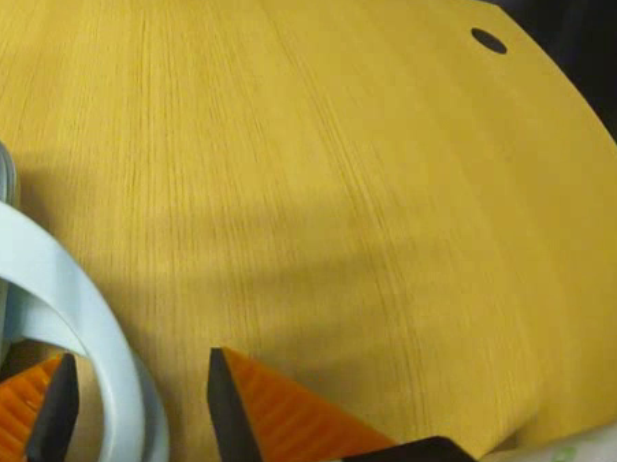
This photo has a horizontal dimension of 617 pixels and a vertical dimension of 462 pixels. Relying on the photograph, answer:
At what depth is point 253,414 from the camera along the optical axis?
105mm

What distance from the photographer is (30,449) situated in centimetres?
7.5

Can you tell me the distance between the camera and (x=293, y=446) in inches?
3.57

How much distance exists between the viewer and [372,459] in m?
0.079

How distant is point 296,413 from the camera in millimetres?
107

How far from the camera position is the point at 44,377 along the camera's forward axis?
0.353 feet

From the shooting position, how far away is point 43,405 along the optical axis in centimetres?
9.4
